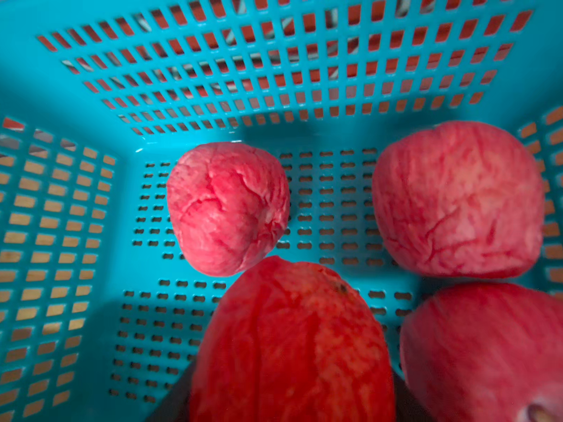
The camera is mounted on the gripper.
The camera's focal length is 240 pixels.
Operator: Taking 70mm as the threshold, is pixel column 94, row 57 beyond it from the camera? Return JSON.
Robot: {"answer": true}
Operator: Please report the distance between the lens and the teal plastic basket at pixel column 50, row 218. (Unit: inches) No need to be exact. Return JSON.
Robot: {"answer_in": 7}
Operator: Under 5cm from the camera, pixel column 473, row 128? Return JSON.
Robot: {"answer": false}
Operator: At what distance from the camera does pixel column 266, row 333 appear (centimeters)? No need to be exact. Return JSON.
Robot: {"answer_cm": 6}
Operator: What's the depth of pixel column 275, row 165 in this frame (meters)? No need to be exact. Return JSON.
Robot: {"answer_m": 0.13}
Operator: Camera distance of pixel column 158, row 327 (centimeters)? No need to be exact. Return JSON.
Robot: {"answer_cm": 18}
